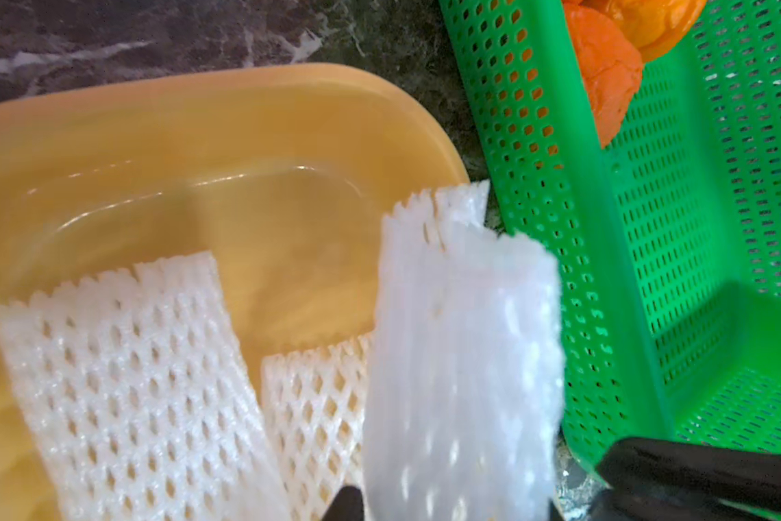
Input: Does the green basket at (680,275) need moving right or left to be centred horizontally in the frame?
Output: Left.
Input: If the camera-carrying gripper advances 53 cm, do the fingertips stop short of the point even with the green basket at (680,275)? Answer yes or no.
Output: No.
